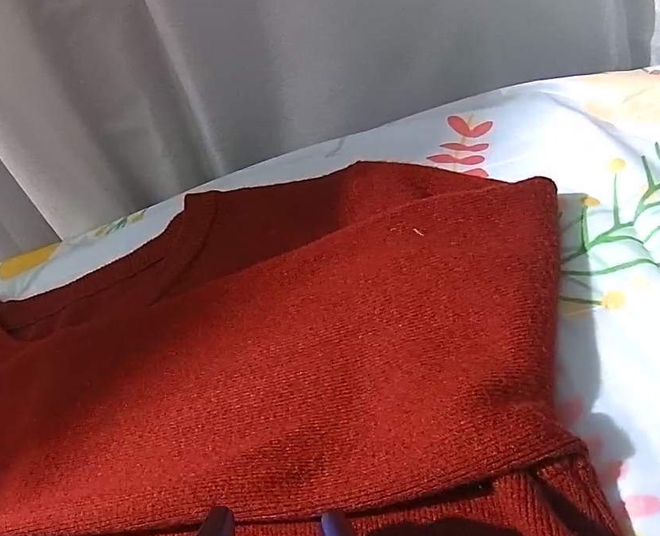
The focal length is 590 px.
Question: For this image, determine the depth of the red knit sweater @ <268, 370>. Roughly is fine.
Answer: Approximately 0.23 m

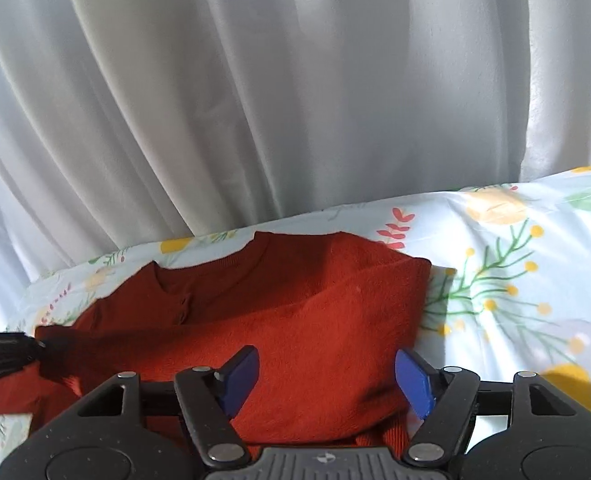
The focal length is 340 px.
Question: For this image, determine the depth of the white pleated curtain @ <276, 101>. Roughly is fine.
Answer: Approximately 0.39 m

